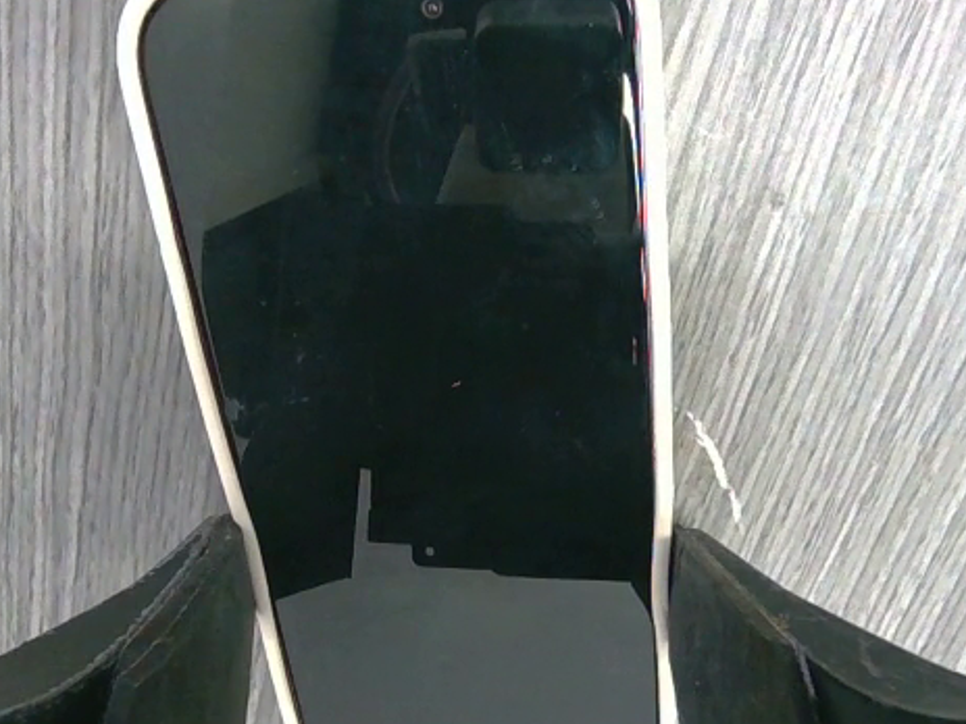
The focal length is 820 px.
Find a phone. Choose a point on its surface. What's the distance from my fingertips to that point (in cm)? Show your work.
Where the fingertips would meet: pixel (468, 543), depth ≈ 14.9 cm
Phone: pixel (398, 142), depth ≈ 11.7 cm
Forward = object depth − fingertip depth = 11.7 − 14.9 = -3.2 cm
Right of the fingertips ≈ -0.9 cm
Down from the fingertips ≈ -6.1 cm
Total distance = √(forward² + right² + down²) = √((-3.2)² + (-0.9)² + (-6.1)²) = 6.9 cm
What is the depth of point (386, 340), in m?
0.13
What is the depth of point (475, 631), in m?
0.15
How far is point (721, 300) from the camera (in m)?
0.13
